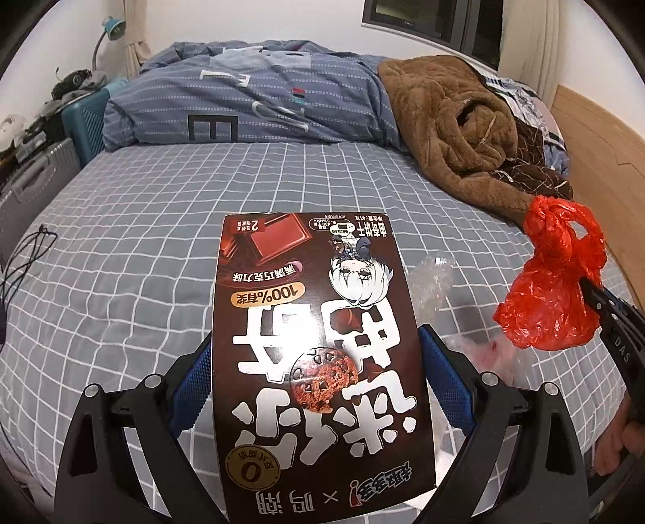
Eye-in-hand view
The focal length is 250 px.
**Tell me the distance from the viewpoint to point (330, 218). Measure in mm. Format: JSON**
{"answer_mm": 127}

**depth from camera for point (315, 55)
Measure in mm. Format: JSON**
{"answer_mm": 577}

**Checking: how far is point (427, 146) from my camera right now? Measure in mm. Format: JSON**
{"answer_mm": 545}

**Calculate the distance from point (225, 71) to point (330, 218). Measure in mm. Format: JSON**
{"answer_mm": 722}

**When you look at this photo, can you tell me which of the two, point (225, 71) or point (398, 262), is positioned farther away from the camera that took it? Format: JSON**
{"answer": "point (225, 71)"}

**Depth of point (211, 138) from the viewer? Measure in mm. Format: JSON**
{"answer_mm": 586}

